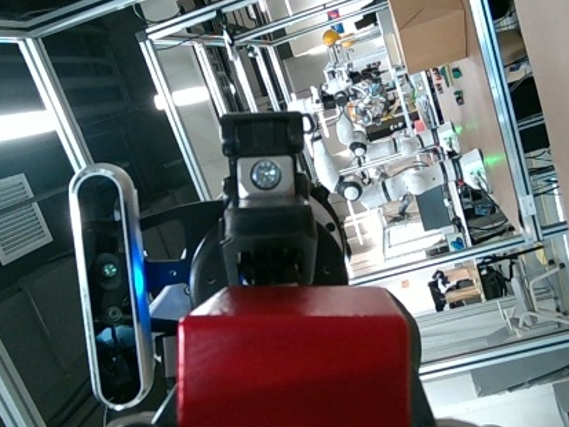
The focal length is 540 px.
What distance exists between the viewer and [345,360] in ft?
0.402

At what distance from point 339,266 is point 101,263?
0.106 m

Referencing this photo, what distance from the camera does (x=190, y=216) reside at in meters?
0.267

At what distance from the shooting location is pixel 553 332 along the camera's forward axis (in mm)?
1450

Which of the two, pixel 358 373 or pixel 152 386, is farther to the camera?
pixel 152 386

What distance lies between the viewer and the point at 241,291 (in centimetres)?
15.4

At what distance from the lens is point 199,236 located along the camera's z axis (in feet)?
0.843

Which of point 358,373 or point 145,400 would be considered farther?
point 145,400

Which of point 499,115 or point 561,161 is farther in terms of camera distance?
point 499,115

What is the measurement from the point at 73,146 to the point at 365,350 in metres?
1.356

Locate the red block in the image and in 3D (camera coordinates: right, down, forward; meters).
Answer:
(295, 407), at (0.003, 0.044, 0.124)

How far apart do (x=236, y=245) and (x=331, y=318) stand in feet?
0.291

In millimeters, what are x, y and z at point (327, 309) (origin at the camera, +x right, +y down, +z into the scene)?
(11, 23, 130)

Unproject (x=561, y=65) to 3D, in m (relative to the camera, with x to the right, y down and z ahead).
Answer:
(0.549, -0.294, 0.993)

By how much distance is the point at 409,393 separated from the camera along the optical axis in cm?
12.3

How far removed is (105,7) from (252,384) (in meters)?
1.354

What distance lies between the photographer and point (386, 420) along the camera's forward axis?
121mm

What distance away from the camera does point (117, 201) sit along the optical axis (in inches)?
8.67
